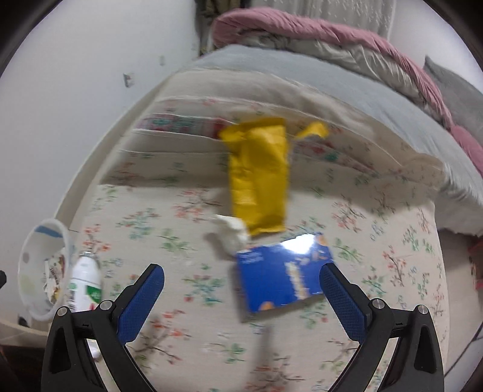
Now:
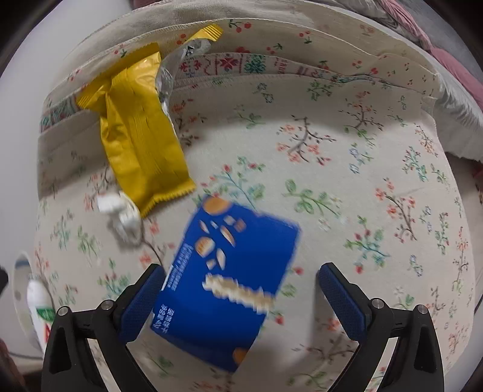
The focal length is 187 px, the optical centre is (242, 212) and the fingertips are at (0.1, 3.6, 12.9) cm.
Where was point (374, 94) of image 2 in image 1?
[395, 186]
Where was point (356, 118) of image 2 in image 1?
[379, 203]
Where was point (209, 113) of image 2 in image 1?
[294, 180]
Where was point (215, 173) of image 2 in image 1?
[297, 224]
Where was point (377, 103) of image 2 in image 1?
[395, 193]
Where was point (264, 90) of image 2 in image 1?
[330, 173]
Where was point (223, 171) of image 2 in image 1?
[301, 224]
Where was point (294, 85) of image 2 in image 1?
[348, 174]
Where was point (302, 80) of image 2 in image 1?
[354, 172]
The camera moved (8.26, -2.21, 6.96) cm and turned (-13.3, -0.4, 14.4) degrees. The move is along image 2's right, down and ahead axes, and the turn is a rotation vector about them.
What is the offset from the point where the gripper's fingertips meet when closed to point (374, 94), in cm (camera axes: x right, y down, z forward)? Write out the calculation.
Match in image 1: (395, 186)
Lens distortion: too large to triangulate
Estimated depth ≈ 15.0 cm
Right of the camera ≈ 16.3 cm
Down from the camera ≈ -14.6 cm
Offset = (right, down, depth) - fingertips = (16.3, -14.6, 15.0) - (0.1, 3.6, 12.9) = (16.2, -18.2, 2.1) cm
Would closing now pinch that exact spot? no
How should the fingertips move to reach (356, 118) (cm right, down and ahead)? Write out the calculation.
Match in image 1: (379, 203)
Lens distortion: too large to triangulate
Estimated depth ≈ 15.7 cm
Right of the camera ≈ 12.6 cm
Down from the camera ≈ -10.3 cm
Offset = (right, down, depth) - fingertips = (12.6, -10.3, 15.7) - (0.1, 3.6, 12.9) = (12.5, -13.9, 2.8) cm
Would closing now pinch that exact spot? no
